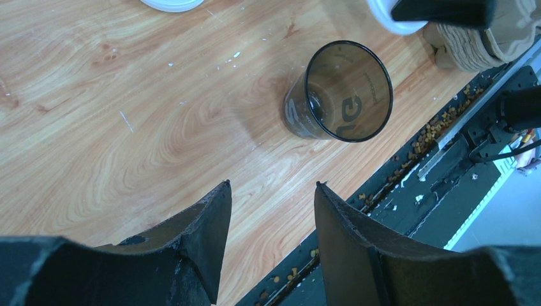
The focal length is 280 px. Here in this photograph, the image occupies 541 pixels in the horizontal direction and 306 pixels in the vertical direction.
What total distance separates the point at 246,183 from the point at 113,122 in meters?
0.14

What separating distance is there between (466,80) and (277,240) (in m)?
0.38

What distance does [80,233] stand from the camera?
24.2 cm

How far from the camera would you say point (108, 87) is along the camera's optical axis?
25.7 cm

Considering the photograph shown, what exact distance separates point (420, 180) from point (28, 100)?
17.50 inches

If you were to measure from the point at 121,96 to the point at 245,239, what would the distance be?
187 mm

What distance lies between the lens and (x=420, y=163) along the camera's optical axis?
14.97 inches

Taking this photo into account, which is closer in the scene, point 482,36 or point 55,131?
point 55,131

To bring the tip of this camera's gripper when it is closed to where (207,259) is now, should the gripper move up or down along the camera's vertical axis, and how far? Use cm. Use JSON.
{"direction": "down", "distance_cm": 1.7}

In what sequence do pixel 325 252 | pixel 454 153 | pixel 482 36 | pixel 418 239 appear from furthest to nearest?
pixel 454 153 → pixel 418 239 → pixel 482 36 → pixel 325 252

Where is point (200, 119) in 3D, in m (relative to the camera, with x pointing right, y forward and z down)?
(-0.077, 0.283, -0.037)

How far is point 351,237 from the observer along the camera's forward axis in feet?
0.26

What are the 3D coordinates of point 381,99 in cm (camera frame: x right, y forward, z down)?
(9.9, 25.6, -5.3)

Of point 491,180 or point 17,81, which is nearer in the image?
point 17,81

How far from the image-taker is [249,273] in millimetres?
291

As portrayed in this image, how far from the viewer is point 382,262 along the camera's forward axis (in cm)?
5.7

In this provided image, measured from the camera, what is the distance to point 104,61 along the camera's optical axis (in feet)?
0.84

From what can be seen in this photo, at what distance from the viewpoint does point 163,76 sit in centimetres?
27.3

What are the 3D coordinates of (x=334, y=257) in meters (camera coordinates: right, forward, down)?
(0.021, 0.099, 0.036)

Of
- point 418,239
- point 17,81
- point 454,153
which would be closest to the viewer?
point 17,81

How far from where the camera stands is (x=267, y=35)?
0.31 m

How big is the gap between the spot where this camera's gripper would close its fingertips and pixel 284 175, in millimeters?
162

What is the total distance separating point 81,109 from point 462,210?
0.49 m

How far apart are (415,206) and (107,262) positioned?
1.303ft

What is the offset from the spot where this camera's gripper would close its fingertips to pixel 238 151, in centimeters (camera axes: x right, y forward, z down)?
(-3.8, 14.5, -2.2)

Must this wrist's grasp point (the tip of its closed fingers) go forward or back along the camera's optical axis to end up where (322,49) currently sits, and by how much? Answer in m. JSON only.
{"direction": "forward", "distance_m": 0.081}
